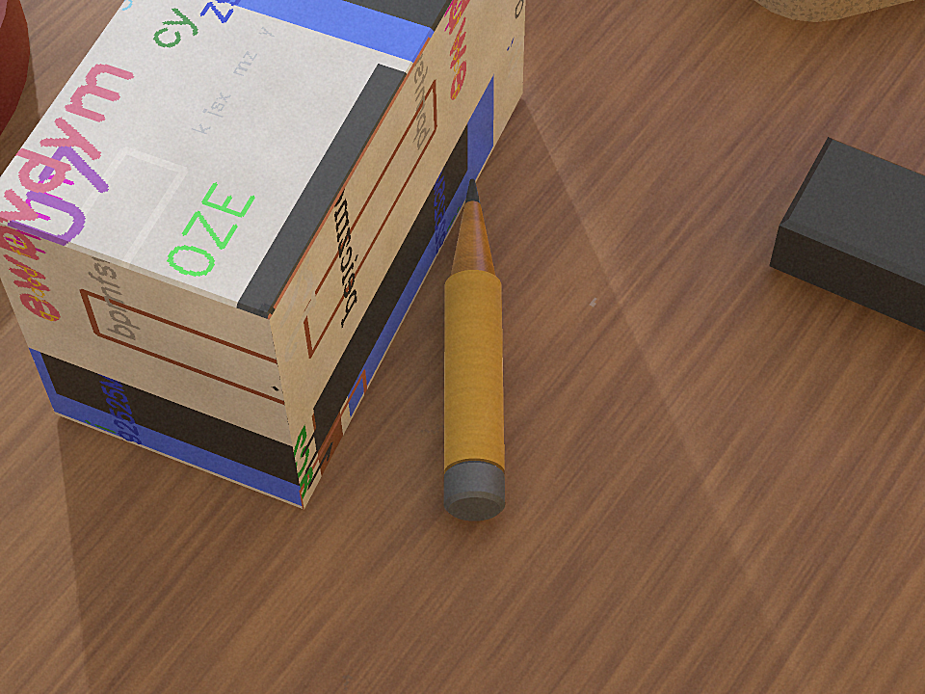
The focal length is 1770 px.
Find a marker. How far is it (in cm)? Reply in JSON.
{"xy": [473, 375], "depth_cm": 38.8}
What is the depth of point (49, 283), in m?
0.34
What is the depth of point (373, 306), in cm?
38.3
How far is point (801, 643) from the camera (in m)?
0.37
